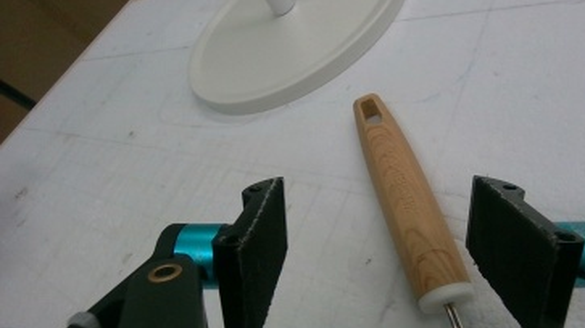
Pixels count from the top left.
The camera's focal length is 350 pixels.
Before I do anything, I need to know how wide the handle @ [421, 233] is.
roughly 2.2 cm
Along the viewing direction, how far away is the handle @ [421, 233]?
I'd say 13.6 cm.
